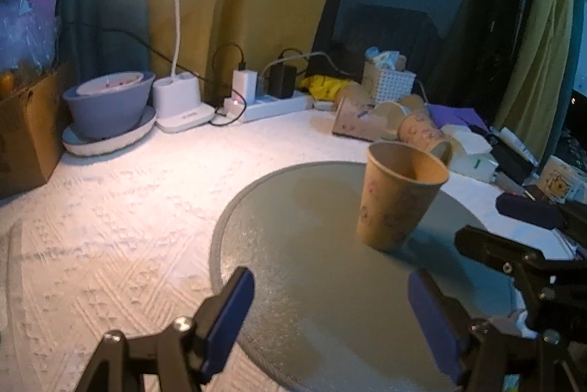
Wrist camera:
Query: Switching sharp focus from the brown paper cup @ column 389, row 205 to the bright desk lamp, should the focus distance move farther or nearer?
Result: Farther.
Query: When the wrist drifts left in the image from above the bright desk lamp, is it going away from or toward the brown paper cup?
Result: Away from.
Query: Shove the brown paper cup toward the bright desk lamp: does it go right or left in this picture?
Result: Left.
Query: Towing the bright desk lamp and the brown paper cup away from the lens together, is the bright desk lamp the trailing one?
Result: No.
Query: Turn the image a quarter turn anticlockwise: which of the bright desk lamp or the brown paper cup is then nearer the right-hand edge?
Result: The brown paper cup.
